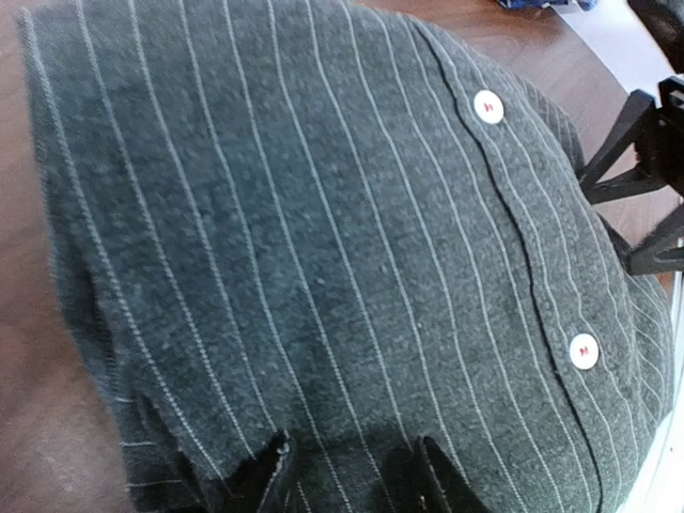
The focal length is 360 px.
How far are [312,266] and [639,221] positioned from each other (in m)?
0.316

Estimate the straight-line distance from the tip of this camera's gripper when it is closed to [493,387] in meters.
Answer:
0.044

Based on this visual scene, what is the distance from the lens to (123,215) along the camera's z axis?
0.228 ft

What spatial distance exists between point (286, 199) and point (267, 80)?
3.3 cm

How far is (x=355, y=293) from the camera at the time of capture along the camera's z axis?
0.088 metres

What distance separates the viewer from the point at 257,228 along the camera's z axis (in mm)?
82

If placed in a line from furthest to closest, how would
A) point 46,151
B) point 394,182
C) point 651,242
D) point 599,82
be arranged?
point 599,82 > point 651,242 > point 394,182 > point 46,151

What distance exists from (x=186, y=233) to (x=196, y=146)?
0.82 inches

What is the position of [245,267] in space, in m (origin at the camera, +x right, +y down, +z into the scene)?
(-0.024, 0.000, 0.081)

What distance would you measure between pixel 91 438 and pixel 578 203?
188 mm

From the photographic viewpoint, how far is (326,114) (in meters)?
0.090

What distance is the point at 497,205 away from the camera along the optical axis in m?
0.104

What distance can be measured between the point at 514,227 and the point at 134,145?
0.109 m

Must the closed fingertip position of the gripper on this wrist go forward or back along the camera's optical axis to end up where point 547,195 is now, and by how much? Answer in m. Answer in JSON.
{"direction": "forward", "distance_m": 0.019}

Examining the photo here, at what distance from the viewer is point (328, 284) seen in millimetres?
87

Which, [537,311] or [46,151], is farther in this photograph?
[537,311]

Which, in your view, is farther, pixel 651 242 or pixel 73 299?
pixel 651 242

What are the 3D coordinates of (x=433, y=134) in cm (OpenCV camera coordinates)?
(2.5, -4.0, 10.2)

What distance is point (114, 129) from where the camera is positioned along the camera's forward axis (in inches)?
2.67

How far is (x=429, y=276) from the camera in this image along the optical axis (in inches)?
3.71

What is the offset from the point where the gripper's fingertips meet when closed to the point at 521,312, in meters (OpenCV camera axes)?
(0.051, -0.039, 0.008)

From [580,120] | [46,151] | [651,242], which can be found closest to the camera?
[46,151]

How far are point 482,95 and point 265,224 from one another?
0.086 m

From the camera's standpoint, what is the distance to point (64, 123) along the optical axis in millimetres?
61

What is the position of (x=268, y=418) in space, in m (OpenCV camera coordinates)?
(-0.020, 0.036, 0.079)

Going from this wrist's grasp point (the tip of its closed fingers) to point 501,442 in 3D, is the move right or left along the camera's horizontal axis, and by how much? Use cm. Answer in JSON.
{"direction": "right", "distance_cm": 4.3}

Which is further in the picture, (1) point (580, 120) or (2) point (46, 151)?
(1) point (580, 120)
